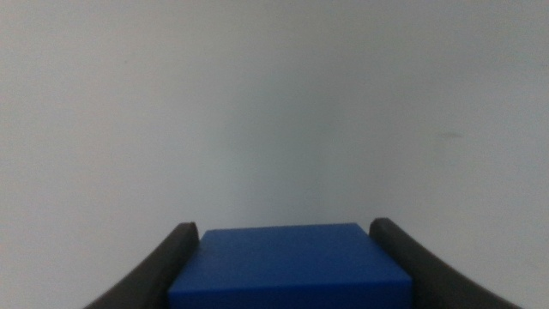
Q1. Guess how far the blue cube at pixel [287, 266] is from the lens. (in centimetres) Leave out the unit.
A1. 10.2

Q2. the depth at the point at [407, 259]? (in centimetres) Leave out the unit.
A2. 9.1

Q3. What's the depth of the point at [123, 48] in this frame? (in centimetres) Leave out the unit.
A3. 15.5

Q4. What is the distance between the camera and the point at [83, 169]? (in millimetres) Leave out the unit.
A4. 158

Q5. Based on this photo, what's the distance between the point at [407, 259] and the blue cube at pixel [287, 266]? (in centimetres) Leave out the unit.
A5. 3.0

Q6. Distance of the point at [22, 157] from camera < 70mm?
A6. no

